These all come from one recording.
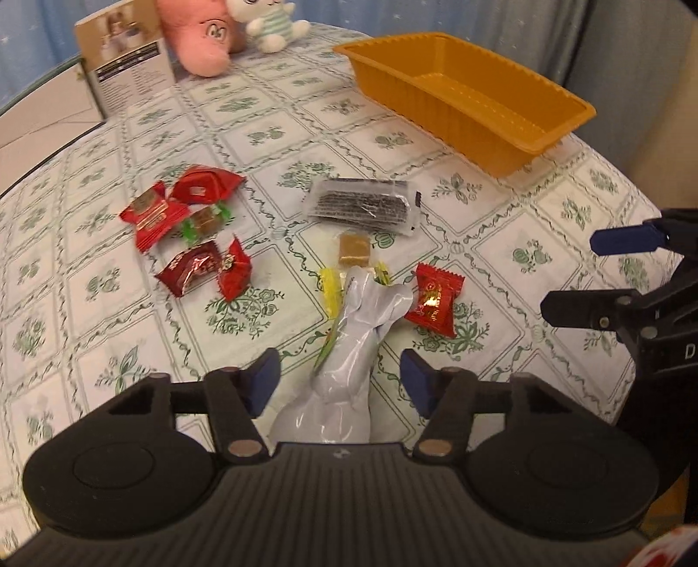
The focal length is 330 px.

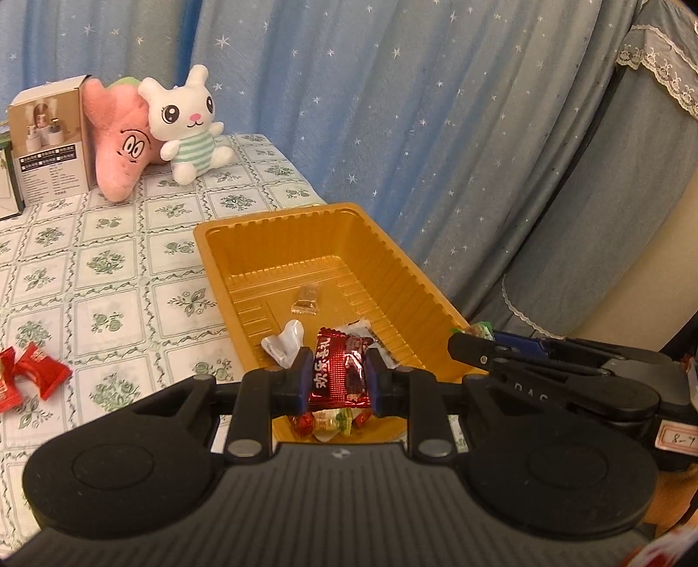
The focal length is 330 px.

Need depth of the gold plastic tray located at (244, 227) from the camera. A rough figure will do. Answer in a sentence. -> Its depth is about 343 mm.
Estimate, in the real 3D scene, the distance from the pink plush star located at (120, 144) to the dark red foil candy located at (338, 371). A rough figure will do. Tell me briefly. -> Close to 489 mm.
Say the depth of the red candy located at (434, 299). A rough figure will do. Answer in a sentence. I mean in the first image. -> The depth is 190 mm.
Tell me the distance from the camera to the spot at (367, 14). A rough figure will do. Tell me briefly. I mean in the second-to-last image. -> Looks like 680 mm.
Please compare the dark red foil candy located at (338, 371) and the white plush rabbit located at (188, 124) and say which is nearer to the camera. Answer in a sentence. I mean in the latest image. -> The dark red foil candy is nearer the lens.
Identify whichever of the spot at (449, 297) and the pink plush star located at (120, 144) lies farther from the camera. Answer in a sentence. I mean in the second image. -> The farther one is the spot at (449, 297).
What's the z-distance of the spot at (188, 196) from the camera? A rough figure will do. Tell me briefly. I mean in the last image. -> Roughly 450 mm from the viewpoint.
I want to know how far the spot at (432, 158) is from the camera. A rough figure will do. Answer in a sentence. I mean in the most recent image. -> The depth is 929 mm.
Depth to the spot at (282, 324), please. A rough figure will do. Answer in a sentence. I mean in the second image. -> I'd estimate 335 mm.
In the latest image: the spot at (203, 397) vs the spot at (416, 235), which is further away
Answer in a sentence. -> The spot at (416, 235) is the farther one.
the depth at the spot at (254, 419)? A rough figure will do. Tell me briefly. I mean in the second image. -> Depth: 71 mm.
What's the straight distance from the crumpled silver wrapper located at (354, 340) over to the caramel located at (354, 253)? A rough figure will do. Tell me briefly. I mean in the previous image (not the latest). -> Close to 68 mm.
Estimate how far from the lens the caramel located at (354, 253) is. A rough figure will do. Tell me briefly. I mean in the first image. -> Around 217 mm.
